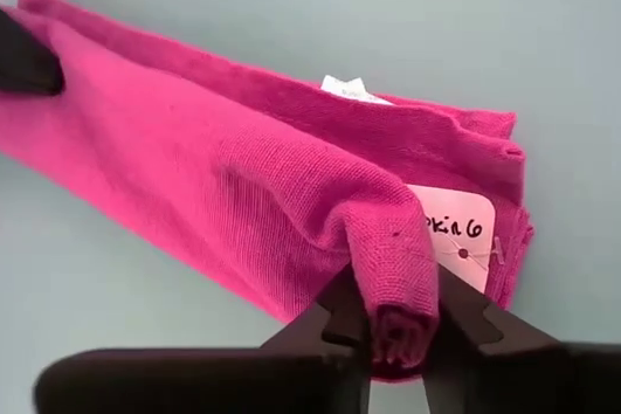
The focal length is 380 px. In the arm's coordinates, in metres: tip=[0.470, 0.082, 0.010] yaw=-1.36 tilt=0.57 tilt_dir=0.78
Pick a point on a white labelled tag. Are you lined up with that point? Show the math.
White labelled tag: pixel (457, 236)
Where the gripper would land: (401, 266)
Error right in the picture: about 0.020 m
Error up in the picture: about 0.009 m
Picture right, in the arm's axes = (cos(yaw), sin(yaw)) = (cos(-1.36), sin(-1.36)) = (0.209, -0.978)
Picture up, in the arm's axes = (-sin(yaw), cos(yaw)) = (0.978, 0.209)
Move = error right * picture right + error up * picture up = 0.020 * (0.209, -0.978) + 0.009 * (0.978, 0.209) = (0.013, -0.018) m
Goal = tip + move = (0.470, 0.082) + (0.013, -0.018) = (0.483, 0.064) m
Distance to move = sqrt(0.013^2 + (-0.018)^2) = 0.022 m
Lined up (within 0.02 m)? 0.022 >= 0.02, so no
